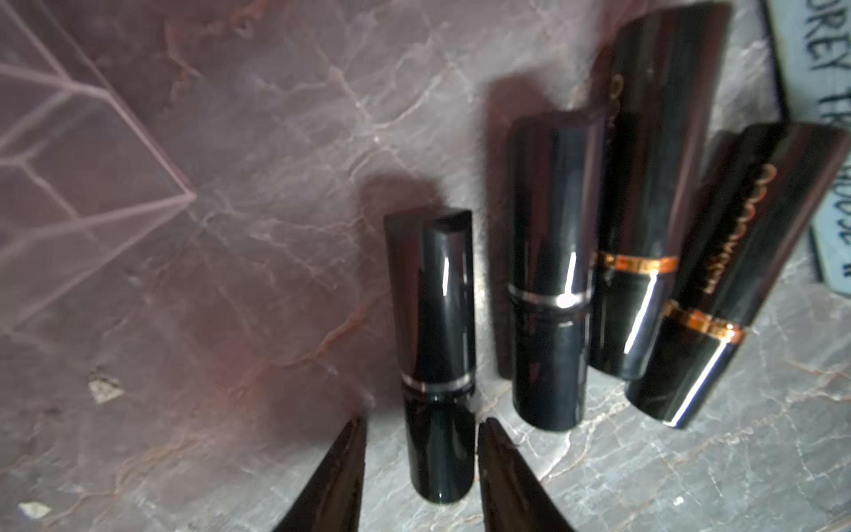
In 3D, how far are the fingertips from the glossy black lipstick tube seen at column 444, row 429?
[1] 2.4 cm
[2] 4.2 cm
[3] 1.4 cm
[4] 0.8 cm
1
